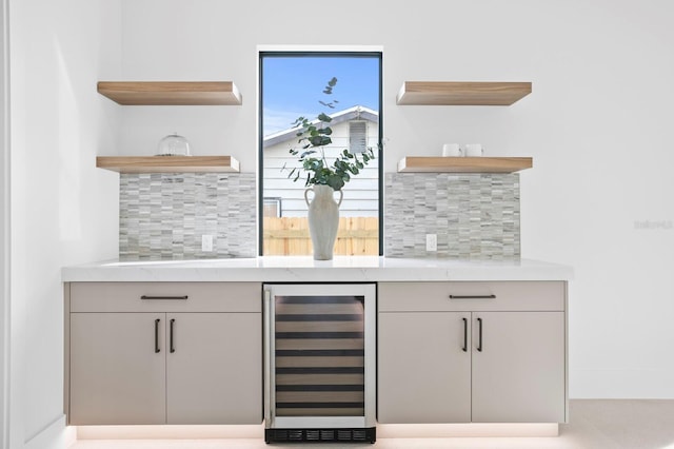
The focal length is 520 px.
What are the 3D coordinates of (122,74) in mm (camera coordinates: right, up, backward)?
(-1285, 900, -3098)

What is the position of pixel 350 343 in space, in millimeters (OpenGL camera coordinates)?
(62, -556, -2426)

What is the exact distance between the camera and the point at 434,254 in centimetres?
309

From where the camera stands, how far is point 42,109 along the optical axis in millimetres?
2270

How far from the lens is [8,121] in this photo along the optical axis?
203 centimetres

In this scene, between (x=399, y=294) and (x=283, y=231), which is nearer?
(x=399, y=294)

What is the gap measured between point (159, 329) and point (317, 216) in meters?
0.96

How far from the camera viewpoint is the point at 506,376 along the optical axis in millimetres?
2426

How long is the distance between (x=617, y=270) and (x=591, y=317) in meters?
0.33

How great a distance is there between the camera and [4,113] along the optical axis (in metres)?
2.02

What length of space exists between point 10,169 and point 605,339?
3206 mm

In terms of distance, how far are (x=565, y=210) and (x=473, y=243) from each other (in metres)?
0.58

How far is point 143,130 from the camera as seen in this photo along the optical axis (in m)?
3.09

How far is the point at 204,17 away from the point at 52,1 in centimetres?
93

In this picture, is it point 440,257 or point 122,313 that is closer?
point 122,313

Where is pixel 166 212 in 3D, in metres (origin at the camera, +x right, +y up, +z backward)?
(-1.02, 0.07, -3.10)

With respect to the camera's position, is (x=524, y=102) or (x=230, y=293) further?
(x=524, y=102)

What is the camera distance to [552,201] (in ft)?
10.1

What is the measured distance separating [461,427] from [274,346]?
1026 mm

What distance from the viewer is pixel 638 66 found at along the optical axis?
10.1 feet

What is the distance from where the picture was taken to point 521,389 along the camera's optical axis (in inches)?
95.5
